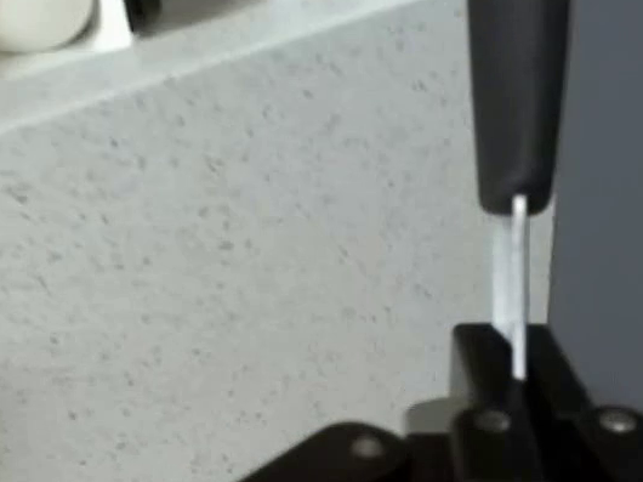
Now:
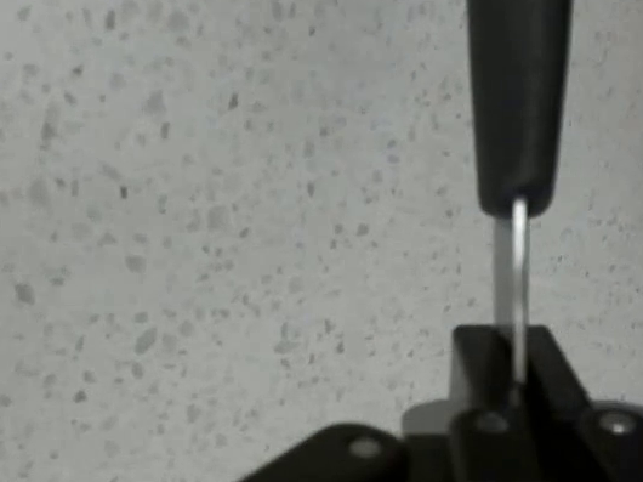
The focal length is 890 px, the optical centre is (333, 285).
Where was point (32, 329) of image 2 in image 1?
[69, 436]
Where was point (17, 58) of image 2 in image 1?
[98, 334]
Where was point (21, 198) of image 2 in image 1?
[82, 385]
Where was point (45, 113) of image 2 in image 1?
[103, 354]
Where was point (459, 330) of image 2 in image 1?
on the gripper
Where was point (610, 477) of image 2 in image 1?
on the gripper
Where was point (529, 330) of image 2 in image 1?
on the gripper
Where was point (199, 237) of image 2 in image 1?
[160, 411]
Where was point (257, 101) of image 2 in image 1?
[208, 358]
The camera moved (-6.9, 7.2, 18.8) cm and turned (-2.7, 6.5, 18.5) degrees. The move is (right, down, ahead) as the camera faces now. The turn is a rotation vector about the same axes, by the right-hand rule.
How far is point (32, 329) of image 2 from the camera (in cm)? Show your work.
Match in image 1: (69, 436)
Lens distortion: small
Corrected for the turn = (69, 436) rotated by (2.7, -6.5, -18.5) degrees = (17, 493)
Disparity in y = 493 − 329 = 164 px
Pixels from centre = 493 − 285 = 208 px
Depth = (focal length × move down − pixels from centre × move ahead) ÷ disparity = (890 × 7.2 − 208 × 18.8) ÷ 164 = (6408 − 3910.4) ÷ 164 = 2497.6 ÷ 164 = 15.2 cm
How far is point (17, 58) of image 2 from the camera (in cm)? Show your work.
Match in image 1: (98, 334)
Lens distortion: small
Corrected for the turn = (98, 334) rotated by (2.7, -6.5, -18.5) degrees = (11, 385)
Disparity in y = 385 − 58 = 327 px
Pixels from centre = 385 − 285 = 100 px
Depth = (focal length × move down − pixels from centre × move ahead) ÷ disparity = (890 × 7.2 − 100 × 18.8) ÷ 327 = (6408 − 1880) ÷ 327 = 4528 ÷ 327 = 13.8 cm
